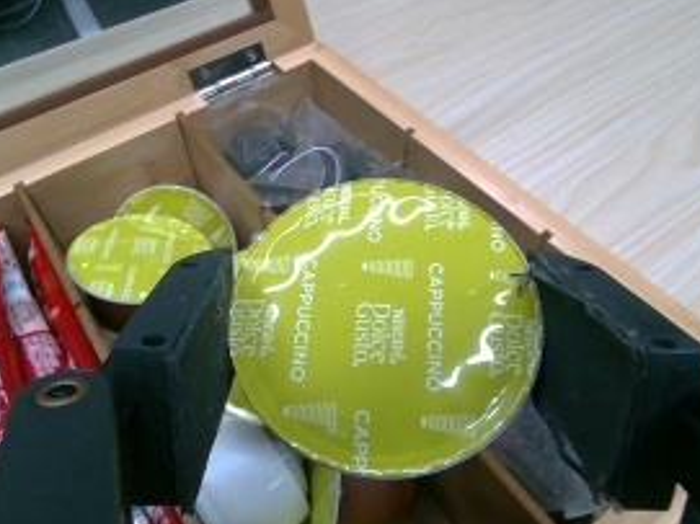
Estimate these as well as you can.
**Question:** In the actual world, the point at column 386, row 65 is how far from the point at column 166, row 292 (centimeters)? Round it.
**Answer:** That's roughly 34 centimeters.

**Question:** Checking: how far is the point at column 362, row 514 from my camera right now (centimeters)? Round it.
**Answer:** The depth is 16 centimeters.

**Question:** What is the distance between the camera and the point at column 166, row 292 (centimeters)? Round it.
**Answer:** 8 centimeters.

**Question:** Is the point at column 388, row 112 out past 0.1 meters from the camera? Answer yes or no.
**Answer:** yes

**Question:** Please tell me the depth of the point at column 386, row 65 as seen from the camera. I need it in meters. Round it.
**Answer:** About 0.39 meters.

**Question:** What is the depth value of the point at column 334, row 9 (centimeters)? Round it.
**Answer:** Roughly 44 centimeters from the viewpoint.

